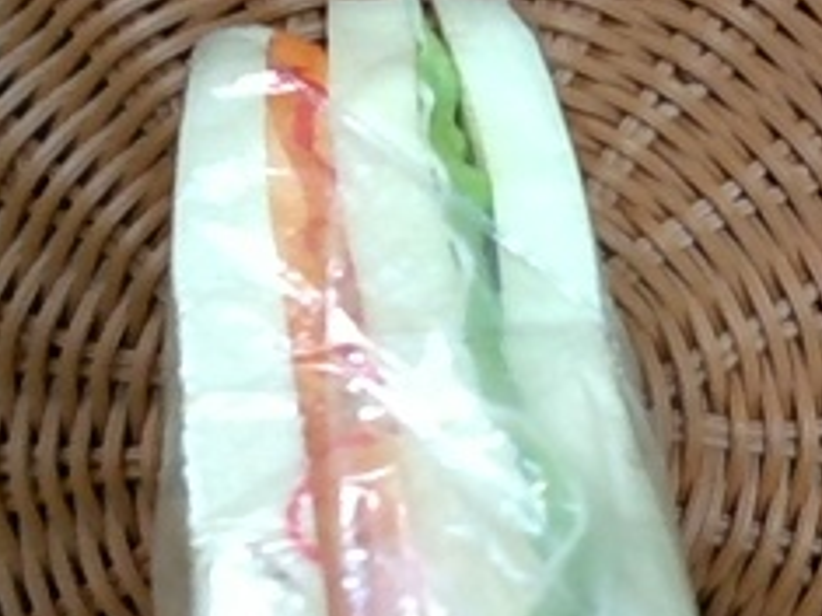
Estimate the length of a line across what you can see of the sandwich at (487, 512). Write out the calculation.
Physical span: about 5.0 cm
Opposite edges: (185, 528), (663, 504)
Span in pixels = sqrt((663 - 185)^2 + (528 - 504)^2) = 479 px
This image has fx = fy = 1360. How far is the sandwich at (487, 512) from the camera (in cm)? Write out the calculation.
Distance = focal length * physical span / span in pixels = 1360 * 5.0 / 479 = 14.2 cm
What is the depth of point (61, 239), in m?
0.210
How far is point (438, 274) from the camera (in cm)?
15.5
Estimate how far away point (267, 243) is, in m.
0.157
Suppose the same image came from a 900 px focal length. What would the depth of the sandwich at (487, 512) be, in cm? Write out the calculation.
Distance = focal length * physical span / span in pixels = 900 * 5.0 / 479 = 9.4 cm
